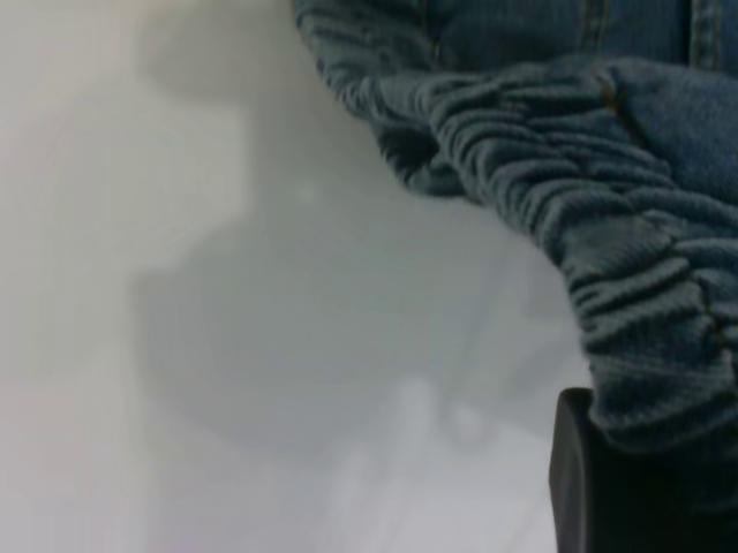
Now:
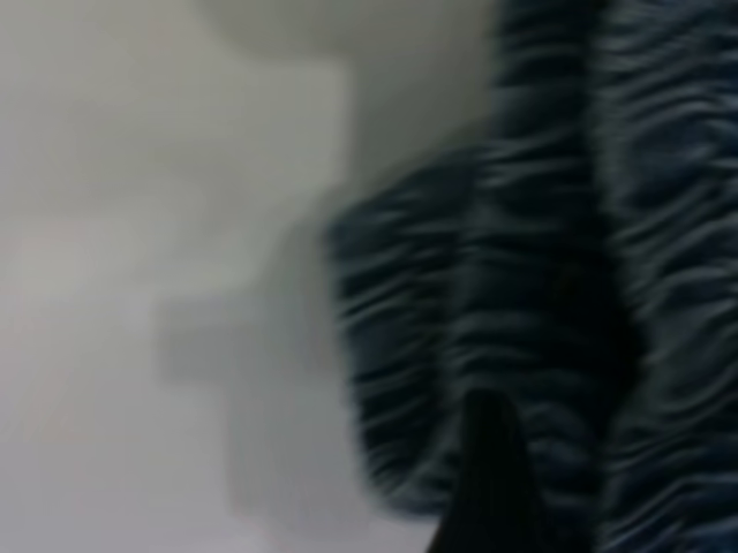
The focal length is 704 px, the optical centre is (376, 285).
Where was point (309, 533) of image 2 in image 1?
[188, 34]
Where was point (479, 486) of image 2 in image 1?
on the gripper
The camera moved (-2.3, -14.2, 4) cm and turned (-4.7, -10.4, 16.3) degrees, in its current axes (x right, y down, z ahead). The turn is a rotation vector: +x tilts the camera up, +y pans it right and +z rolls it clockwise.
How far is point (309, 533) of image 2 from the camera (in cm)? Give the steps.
In image 1: (188, 34)
Lens distortion: small
Corrected for the turn = (188, 34) rotated by (4.7, 10.4, -16.3) degrees = (245, 24)
Disparity in y = 24 - 533 = -509 px
Pixels from centre = 24 - 285 = -261 px
Depth = (focal length * move down - pixels from centre * move ahead) / disparity = (704 * (-14.2) - (-261) * 4) / (-509) = (-9996.8 - (-1044)) / (-509) = -8952.8 / (-509) = 17.6 cm
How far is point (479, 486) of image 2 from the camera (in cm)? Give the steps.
In image 1: it moves with the camera, so can't triangulate
Depth by eye: about 9.3 cm
